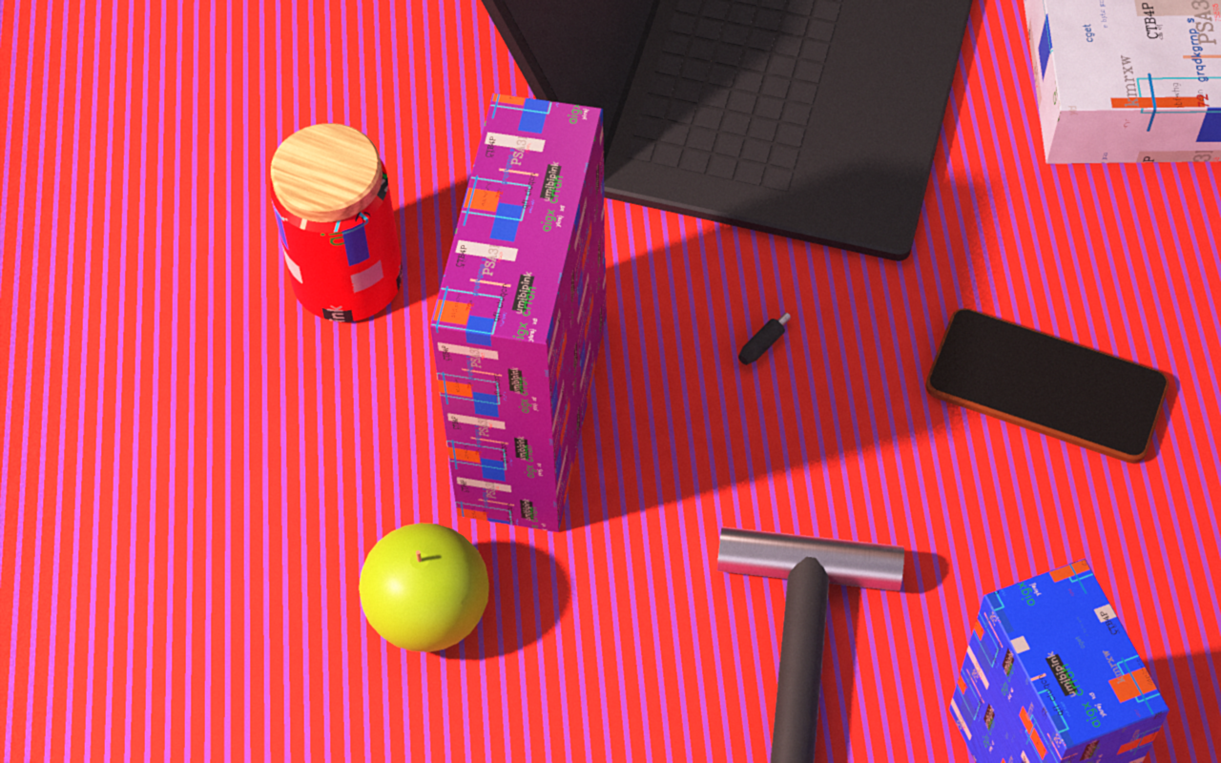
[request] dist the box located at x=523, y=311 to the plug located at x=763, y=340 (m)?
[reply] 0.27
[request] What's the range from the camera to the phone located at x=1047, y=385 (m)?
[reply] 1.41
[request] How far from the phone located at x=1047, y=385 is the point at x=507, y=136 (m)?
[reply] 0.40
